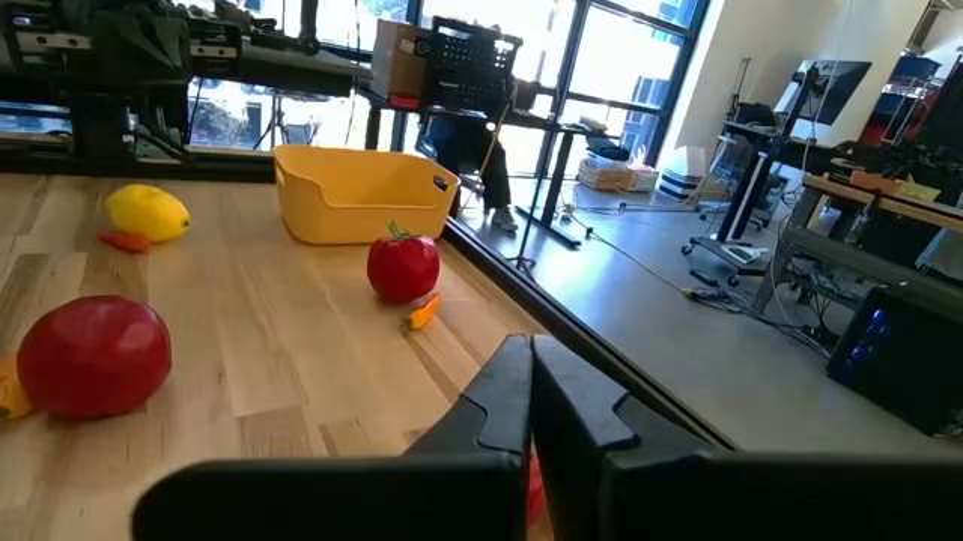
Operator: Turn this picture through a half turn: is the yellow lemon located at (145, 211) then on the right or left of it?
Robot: Right.
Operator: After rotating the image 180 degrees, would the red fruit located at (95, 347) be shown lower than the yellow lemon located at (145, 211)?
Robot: No.
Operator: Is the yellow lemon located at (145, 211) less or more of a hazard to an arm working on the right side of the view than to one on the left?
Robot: Less.
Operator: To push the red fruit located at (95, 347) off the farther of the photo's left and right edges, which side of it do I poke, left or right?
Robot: Left.
